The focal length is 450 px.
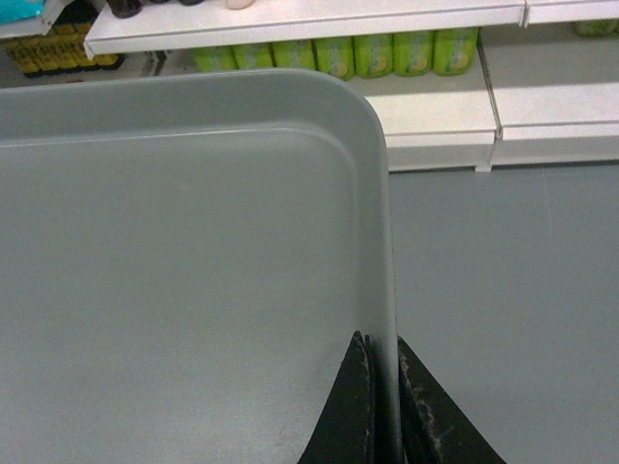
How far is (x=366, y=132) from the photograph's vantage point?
123 mm

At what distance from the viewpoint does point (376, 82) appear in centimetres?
115.9

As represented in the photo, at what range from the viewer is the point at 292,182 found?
13.6cm

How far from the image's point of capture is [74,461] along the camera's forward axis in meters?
0.10

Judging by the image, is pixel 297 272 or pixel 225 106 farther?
pixel 225 106

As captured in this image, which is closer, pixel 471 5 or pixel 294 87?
pixel 294 87

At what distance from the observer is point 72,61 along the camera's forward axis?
135.7cm

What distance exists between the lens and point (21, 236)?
14.2 cm

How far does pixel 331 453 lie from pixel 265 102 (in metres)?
0.11

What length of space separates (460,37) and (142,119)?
1.06 meters

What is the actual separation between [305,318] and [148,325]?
0.135ft

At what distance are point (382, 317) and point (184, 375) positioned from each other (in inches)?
2.08

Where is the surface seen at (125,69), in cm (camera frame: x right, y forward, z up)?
(-54.2, 135.6, 48.1)

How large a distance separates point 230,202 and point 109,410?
0.06m

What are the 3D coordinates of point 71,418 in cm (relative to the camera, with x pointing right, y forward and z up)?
(-5.6, 10.7, -4.4)

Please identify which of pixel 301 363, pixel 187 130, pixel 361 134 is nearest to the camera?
pixel 301 363

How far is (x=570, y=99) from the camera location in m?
1.02

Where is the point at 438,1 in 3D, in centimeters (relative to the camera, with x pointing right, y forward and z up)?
(25.3, 87.5, 45.1)

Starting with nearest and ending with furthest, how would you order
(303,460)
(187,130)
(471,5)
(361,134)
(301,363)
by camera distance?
(303,460) < (301,363) < (361,134) < (187,130) < (471,5)

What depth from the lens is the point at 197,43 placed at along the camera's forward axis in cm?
94.5

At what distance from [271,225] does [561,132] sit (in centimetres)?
105.9

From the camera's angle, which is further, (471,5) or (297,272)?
(471,5)

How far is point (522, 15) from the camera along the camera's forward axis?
84.2 centimetres
